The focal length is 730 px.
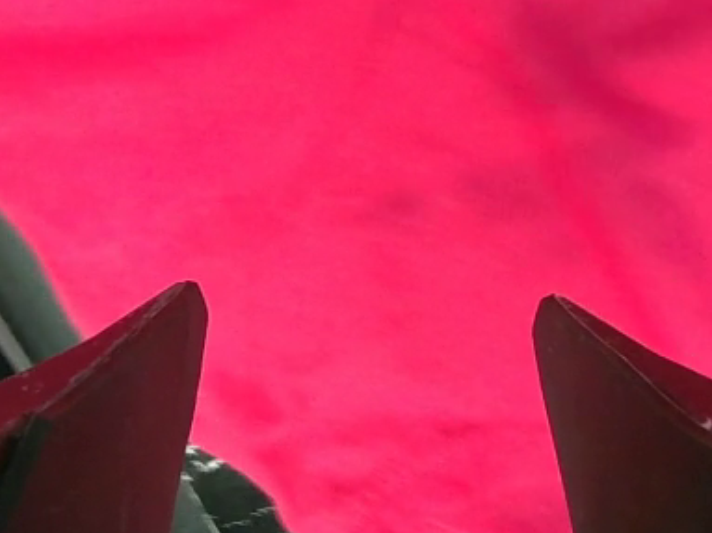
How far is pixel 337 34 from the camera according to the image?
18.8 centimetres

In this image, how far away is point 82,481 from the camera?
92 mm

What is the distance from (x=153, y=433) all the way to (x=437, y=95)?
119 millimetres

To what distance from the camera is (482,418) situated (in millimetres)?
251

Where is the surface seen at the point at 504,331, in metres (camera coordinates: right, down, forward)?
(0.048, 0.021, 0.234)

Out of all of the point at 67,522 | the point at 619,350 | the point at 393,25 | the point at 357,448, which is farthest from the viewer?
the point at 357,448

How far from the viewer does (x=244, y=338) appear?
0.237 m

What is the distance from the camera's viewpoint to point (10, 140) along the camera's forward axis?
203mm

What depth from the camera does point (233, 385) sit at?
24.5 centimetres

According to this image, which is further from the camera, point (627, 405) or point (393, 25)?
point (393, 25)

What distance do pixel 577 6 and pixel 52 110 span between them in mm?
144

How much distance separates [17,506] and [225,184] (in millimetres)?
144

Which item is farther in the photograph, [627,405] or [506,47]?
[506,47]

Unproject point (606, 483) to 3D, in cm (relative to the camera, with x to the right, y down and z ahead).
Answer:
(3.6, 3.1, 10.6)

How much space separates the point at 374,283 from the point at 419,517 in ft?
0.316

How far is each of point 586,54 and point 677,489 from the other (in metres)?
0.136

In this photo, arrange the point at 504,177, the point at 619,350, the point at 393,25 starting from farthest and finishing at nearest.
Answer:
the point at 504,177
the point at 393,25
the point at 619,350

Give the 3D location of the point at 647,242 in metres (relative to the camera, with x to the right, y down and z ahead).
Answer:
(0.086, -0.007, 0.214)

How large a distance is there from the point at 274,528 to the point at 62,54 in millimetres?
187

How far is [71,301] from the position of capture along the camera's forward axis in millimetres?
233

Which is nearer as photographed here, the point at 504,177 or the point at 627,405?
the point at 627,405

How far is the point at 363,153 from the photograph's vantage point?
8.05 inches

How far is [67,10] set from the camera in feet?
0.616
